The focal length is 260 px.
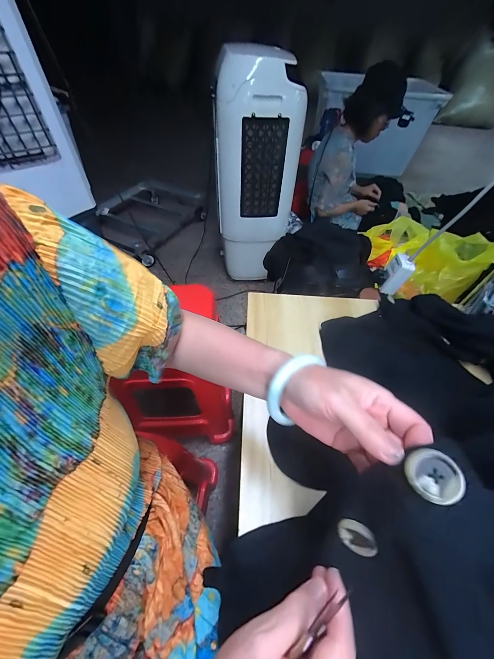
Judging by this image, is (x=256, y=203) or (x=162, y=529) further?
(x=256, y=203)

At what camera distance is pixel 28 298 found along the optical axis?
0.160 metres

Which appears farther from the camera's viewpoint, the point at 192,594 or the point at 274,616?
the point at 192,594

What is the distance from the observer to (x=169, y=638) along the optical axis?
1.174 ft

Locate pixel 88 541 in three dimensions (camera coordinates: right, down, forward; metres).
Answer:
(-0.116, 0.156, 0.189)

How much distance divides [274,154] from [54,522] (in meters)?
1.232

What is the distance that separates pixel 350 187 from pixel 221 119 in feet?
2.372

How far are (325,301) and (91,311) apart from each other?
0.498 metres

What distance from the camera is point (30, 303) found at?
161 mm

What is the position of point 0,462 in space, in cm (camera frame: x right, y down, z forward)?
(-14.3, 7.7, 14.9)

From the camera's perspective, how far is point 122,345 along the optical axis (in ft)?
0.665

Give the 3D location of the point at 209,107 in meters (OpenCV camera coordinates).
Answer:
(-0.274, -1.634, 1.900)

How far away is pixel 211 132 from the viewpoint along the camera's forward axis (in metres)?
1.844

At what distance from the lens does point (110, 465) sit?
210 millimetres

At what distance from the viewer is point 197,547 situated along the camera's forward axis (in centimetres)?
41.2

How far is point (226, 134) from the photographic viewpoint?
1055 mm

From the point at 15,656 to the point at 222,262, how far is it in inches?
66.26

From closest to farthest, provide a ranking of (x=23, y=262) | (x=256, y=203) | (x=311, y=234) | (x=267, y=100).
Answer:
(x=23, y=262), (x=311, y=234), (x=267, y=100), (x=256, y=203)

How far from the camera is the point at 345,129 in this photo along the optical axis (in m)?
1.224

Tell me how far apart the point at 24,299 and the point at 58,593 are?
19.5 cm

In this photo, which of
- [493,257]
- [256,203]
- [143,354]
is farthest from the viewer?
[256,203]

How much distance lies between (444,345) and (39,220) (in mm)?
599

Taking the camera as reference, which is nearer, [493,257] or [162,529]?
[162,529]
